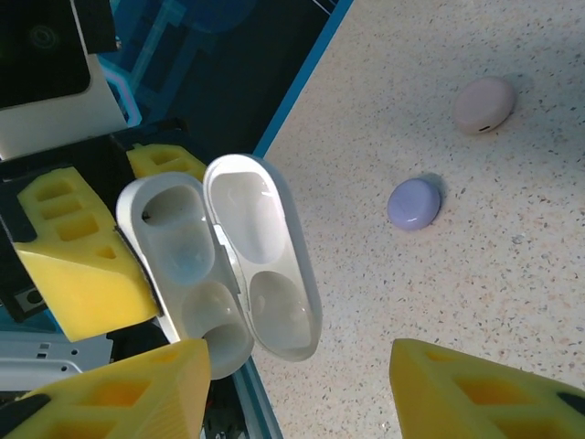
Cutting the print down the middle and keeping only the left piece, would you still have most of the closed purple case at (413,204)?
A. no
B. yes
A
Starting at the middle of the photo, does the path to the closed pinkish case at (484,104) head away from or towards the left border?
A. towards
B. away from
B
